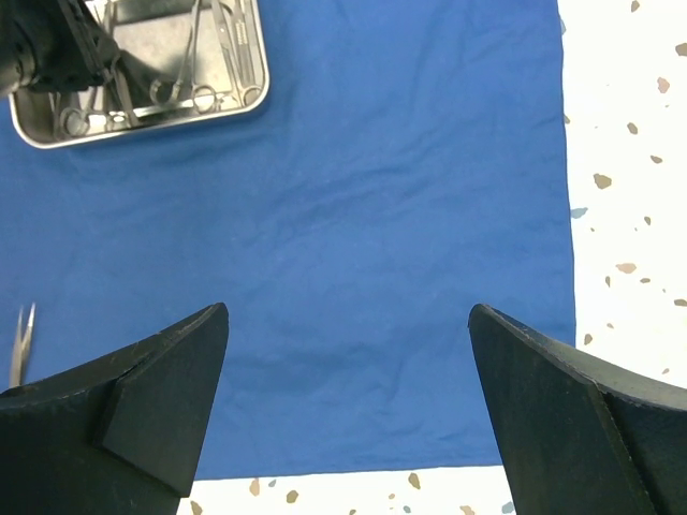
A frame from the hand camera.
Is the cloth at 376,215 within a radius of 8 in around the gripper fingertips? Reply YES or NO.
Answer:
NO
